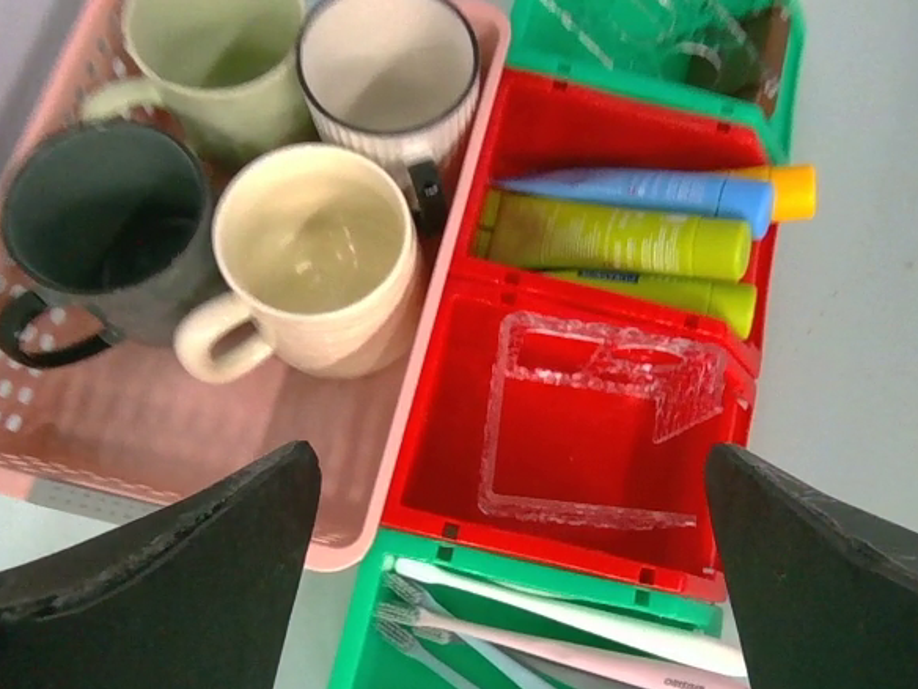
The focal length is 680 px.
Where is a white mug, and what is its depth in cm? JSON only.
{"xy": [387, 51], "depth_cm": 35.1}
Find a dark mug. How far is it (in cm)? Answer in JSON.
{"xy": [110, 197], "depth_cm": 35.2}
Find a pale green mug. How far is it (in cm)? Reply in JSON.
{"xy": [208, 46], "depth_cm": 37.1}
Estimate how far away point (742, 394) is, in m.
0.35
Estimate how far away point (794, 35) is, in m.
0.41
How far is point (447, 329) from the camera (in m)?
0.32
